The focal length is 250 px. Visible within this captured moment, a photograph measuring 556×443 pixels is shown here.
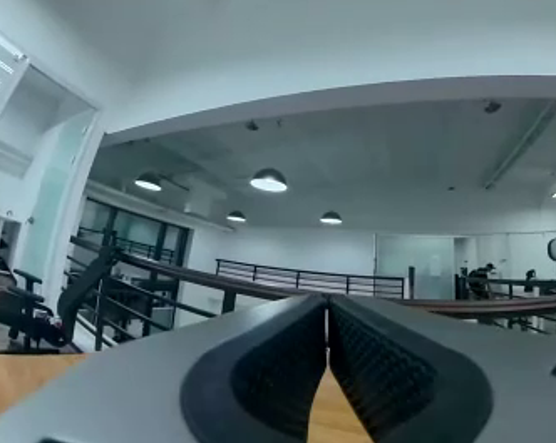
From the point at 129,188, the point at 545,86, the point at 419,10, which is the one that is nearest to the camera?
the point at 545,86

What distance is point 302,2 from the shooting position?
1.689 metres

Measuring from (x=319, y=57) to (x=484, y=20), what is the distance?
1.166m

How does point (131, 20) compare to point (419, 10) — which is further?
point (131, 20)

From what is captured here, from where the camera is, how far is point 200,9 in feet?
7.361

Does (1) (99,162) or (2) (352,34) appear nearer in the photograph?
(2) (352,34)

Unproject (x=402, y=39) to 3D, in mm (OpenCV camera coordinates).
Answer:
(759, -1139, 1202)

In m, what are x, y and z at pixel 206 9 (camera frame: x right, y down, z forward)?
(-0.910, -2.332, 2.255)

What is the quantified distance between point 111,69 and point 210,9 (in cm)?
130.1

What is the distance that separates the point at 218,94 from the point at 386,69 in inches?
49.29

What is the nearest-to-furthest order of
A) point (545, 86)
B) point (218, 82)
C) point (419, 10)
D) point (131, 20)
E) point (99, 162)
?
point (545, 86), point (419, 10), point (218, 82), point (131, 20), point (99, 162)

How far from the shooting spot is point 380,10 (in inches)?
51.83

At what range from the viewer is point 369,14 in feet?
4.448

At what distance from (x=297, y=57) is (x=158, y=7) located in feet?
6.893

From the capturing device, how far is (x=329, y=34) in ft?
4.822

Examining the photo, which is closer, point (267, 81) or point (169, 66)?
point (267, 81)

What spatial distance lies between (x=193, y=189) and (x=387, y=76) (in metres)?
5.073

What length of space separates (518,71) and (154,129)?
2.855 m

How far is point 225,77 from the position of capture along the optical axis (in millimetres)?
1831

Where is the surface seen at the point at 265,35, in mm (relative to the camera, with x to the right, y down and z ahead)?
(-156, -1517, 1763)

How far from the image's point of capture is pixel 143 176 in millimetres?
4559

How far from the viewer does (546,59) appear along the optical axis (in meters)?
0.748

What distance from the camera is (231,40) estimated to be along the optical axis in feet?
6.395
